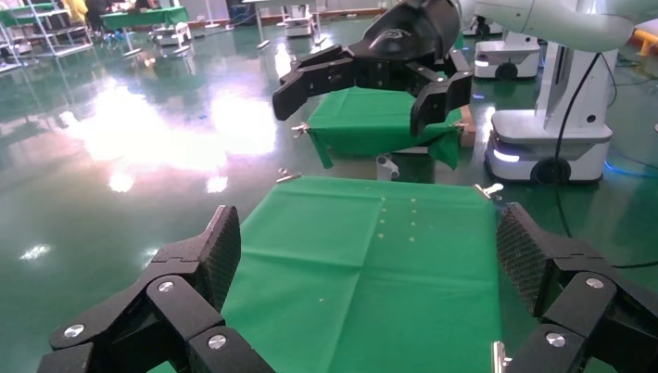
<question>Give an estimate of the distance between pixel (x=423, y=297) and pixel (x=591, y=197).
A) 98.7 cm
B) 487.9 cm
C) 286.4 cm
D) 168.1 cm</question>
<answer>D</answer>
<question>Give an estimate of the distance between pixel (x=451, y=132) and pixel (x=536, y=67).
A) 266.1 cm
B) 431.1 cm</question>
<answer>A</answer>
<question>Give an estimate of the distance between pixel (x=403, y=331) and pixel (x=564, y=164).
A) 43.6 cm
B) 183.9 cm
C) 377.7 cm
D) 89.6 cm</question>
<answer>B</answer>
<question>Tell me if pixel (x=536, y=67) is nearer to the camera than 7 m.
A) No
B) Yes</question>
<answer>B</answer>
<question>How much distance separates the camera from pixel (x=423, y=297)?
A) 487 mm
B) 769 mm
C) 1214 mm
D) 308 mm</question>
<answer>B</answer>
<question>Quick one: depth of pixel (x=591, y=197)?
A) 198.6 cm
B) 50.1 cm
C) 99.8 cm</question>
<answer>A</answer>
